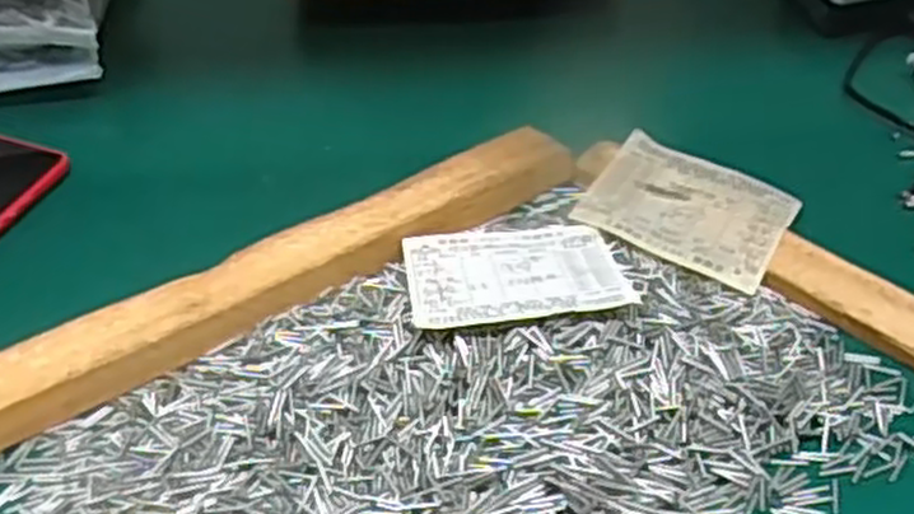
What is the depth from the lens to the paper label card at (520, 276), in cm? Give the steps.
Edges: (407, 287), (617, 262)
True size parallel to the image plane ≈ 11.0 cm
Size in pixels = √((617 − 407)² + (287 − 262)²) = 211 px
Focal length ≈ 960 px
Distance = focal length × true size / size in pixels = 960 × 11.0 / 211 = 50.0 cm
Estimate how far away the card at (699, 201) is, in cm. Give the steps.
Edges: (600, 172), (776, 247)
True size parallel to the image plane ≈ 11.0 cm
Size in pixels = √((776 − 600)² + (247 − 172)²) = 191 px
Distance = focal length × true size / size in pixels = 960 × 11.0 / 191 = 55.3 cm
